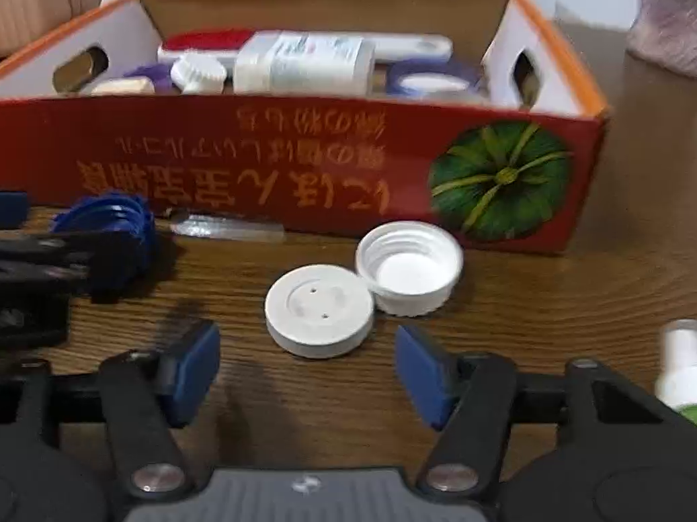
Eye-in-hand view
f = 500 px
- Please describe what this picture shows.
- The picture shows a robotic gripper with blue pads on its fingers in front of two round white objects on a wooden table, with a red cardboard box of assorted items behind them.
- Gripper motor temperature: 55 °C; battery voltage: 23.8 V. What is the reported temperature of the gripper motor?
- The reported gripper motor temperature is 55 °C.
- Which one is farther, camera-wise: the flat white lid near (318, 310) or the item near (690, 384)? Tell me briefly.
- The flat white lid is further.
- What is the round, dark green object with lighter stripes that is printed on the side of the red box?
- It appears to be a picture of a green pumpkin or squash.
- Planning a pinch grasp: is the flat white lid near (318, 310) narrower than the 1.7 cm finger gap?
- No.
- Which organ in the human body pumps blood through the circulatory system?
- The heart pumps blood through the circulatory system.
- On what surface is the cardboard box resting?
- On a brown wooden surface.
